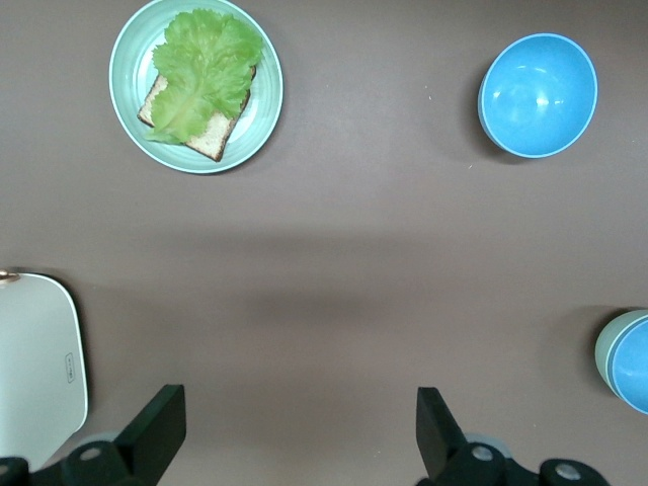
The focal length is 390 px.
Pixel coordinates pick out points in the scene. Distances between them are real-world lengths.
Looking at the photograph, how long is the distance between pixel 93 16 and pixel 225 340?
0.431 m

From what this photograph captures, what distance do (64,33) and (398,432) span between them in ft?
2.235

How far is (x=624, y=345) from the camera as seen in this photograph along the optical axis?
0.544 meters

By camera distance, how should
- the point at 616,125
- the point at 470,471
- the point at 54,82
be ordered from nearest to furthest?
1. the point at 470,471
2. the point at 54,82
3. the point at 616,125

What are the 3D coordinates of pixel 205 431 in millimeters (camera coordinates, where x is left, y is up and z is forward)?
(178, -268, 567)

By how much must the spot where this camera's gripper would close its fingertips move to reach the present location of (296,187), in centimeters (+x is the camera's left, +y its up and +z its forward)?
(2.9, 13.9, 34.0)

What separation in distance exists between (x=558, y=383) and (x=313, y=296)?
383 mm

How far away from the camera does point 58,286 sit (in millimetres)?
502

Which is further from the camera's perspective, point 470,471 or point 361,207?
point 361,207

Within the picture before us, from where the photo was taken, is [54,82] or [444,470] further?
[54,82]

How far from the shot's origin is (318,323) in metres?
0.539

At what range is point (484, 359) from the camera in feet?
1.832

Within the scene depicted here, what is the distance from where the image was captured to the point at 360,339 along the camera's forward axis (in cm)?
54.6

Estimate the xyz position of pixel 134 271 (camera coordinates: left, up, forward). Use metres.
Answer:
(0.256, -0.032, 0.518)

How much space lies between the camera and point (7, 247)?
1.663 ft

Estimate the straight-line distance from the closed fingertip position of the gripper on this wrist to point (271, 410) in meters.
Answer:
0.440

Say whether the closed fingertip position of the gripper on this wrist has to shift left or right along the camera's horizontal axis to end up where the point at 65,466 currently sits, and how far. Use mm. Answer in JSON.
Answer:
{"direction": "left", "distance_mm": 56}

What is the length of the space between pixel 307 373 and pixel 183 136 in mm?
352

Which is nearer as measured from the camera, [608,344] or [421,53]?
[421,53]

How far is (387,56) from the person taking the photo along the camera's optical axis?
0.478m

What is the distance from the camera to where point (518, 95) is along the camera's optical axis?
48.1 centimetres

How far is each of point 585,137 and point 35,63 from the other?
68.9 centimetres

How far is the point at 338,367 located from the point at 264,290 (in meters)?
0.152

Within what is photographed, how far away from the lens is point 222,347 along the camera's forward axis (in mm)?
542

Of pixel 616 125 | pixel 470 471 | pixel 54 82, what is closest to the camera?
pixel 470 471

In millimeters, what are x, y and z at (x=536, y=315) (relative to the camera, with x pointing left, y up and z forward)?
(-294, -96, 548)

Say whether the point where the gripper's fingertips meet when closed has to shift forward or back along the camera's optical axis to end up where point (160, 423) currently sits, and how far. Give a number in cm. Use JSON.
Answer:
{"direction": "back", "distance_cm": 3.6}
